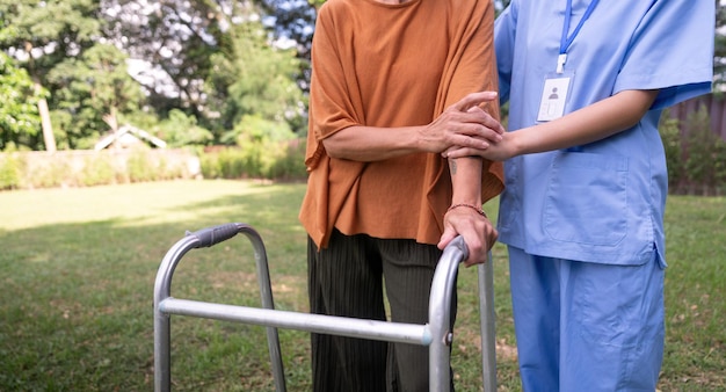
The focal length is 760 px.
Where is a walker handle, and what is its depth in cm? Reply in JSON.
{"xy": [215, 234], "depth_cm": 155.3}
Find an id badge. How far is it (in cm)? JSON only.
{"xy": [554, 96], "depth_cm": 153.8}
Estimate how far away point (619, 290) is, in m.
1.523
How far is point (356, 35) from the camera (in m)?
1.563
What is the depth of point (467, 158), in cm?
153.1
